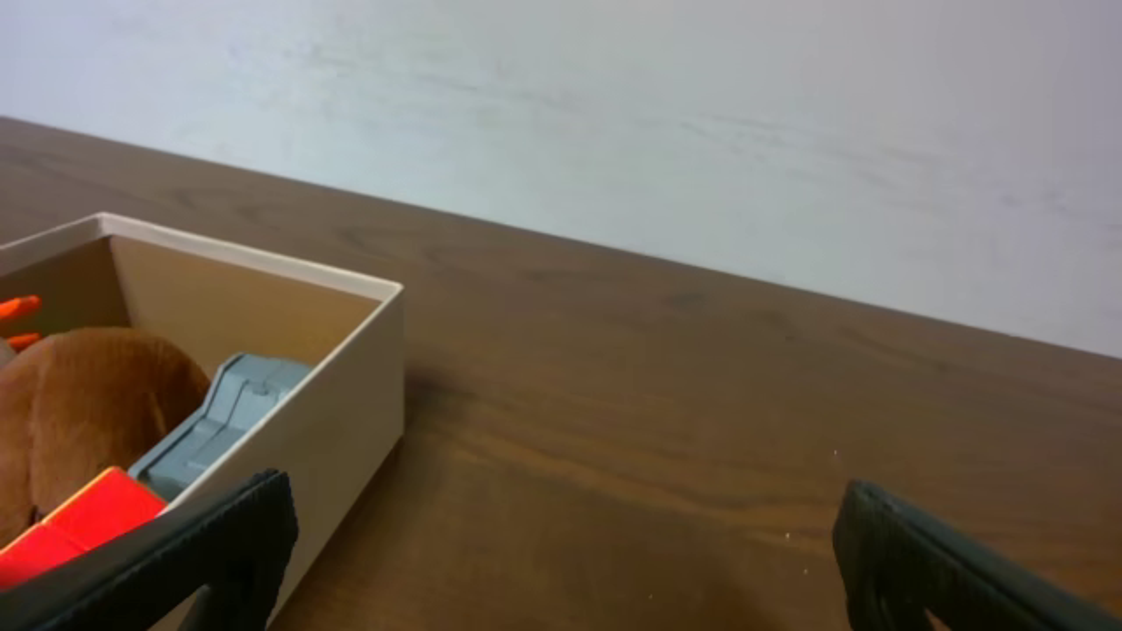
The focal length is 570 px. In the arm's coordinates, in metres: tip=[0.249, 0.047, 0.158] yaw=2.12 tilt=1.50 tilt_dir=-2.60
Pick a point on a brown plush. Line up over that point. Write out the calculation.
Brown plush: pixel (102, 386)
Where the gripper would land: below the image
Error right in the image ≈ -0.176 m
Error up in the image ≈ 0.116 m
Image right, in the arm's axes = (cos(yaw), sin(yaw)) = (cos(2.12), sin(2.12)) = (-0.522, 0.853)
Image up, in the arm's axes = (-sin(yaw), cos(yaw)) = (-0.853, -0.522)
Move = error right × image right + error up × image up = -0.176 × (-0.522, 0.853) + 0.116 × (-0.853, -0.522) = (-0.007, -0.211) m
Target = tip + move = (0.249, 0.047) + (-0.007, -0.211) = (0.242, -0.164) m
Length of the move = √((-0.007)² + (-0.211)²) = 0.211 m
Lined up before the move (within 0.02 m)? 0.211 ≥ 0.02, so no
